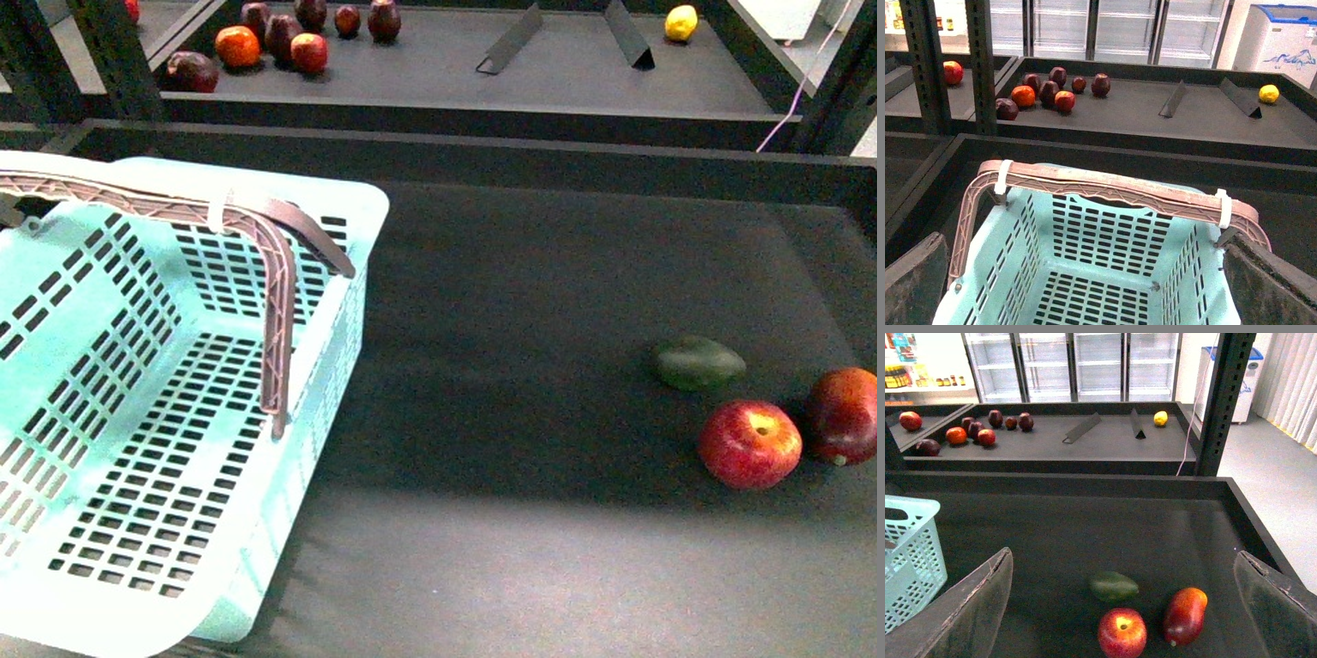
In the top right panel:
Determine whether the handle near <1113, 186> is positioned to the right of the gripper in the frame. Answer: Yes.
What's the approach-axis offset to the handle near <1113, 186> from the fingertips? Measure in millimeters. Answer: Around 178 mm.
